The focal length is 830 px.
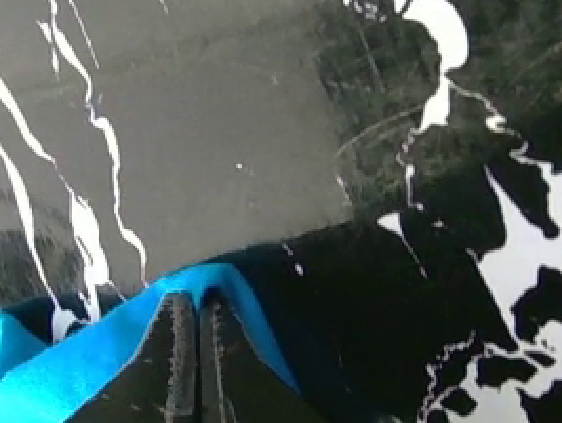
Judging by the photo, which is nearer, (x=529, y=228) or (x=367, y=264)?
(x=529, y=228)

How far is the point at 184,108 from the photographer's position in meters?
0.140

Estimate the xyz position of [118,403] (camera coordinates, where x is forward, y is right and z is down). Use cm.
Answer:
(9.3, -1.8, 2.2)

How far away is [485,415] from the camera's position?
4.59 inches

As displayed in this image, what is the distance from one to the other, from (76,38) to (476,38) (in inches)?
3.39

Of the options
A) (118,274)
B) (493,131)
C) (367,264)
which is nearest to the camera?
(493,131)

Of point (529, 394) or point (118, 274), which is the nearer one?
point (529, 394)

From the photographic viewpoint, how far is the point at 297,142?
12.4 cm

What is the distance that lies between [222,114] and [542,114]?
2.16 inches

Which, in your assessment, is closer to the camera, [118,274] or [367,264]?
[367,264]

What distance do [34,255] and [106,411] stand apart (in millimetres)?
119

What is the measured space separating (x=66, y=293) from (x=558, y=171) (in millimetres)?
131

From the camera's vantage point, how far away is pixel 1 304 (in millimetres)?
228

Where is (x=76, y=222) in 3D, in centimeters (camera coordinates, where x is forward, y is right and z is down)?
(18.0, -4.5, 0.2)

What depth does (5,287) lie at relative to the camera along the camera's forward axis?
221 mm

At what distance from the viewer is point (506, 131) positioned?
10.0 centimetres

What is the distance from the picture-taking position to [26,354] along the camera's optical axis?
0.717 feet

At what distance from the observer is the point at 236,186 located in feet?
0.451

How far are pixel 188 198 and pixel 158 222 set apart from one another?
0.040 feet

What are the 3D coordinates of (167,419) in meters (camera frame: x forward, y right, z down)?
(0.088, -0.012, 0.022)

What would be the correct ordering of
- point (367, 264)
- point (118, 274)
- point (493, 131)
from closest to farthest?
point (493, 131)
point (367, 264)
point (118, 274)

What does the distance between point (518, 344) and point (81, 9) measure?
98 mm

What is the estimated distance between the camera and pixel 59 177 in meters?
0.179
